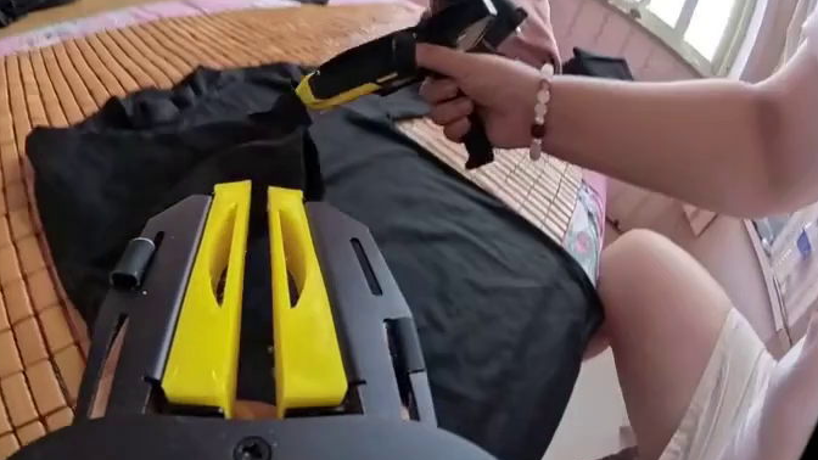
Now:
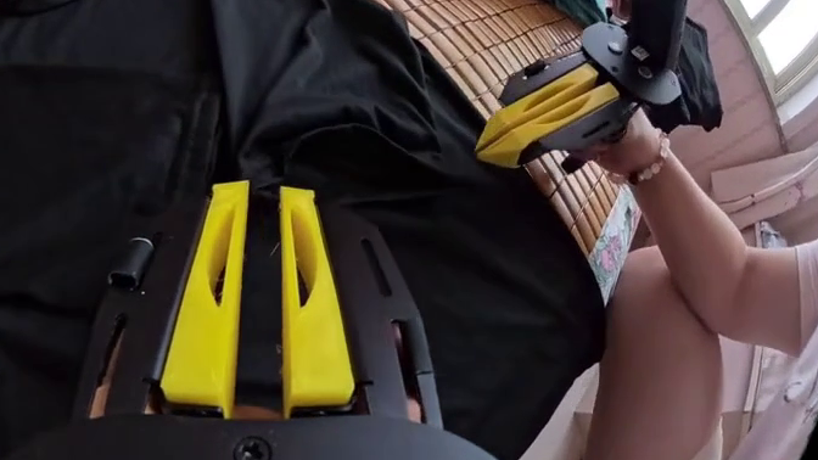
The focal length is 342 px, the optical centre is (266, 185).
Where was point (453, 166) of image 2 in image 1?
[444, 200]
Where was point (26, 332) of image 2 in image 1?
hidden
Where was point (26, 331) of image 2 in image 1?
hidden
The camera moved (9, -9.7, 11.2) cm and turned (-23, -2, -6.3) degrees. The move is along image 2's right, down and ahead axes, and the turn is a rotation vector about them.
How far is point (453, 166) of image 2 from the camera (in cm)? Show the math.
Same point in image 1: (444, 200)
Lens distortion: too large to triangulate
Depth by eye ≈ 26.3 cm
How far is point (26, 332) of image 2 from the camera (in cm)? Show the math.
Same point in image 1: hidden, so can't triangulate
Depth by eye ≈ 16.3 cm
